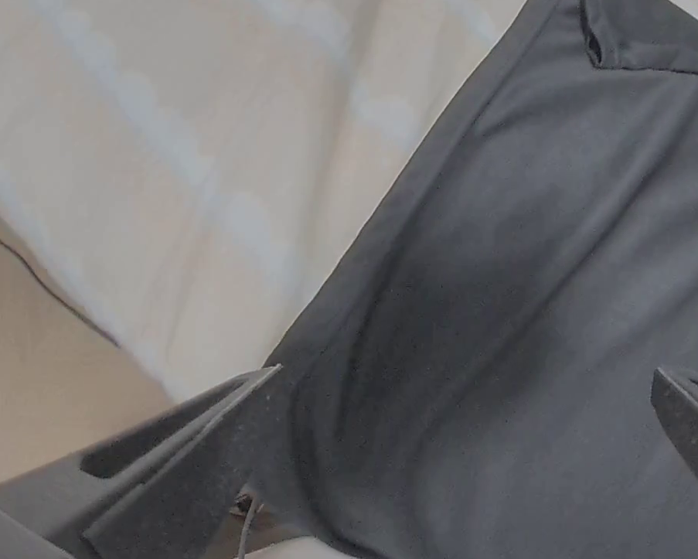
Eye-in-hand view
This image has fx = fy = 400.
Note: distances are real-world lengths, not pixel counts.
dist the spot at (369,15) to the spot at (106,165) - 13.4 cm
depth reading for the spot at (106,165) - 16.1 cm
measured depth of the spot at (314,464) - 16.2 cm
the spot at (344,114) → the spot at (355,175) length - 2.7 cm
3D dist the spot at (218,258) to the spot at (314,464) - 8.8 cm
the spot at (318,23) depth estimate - 16.0 cm
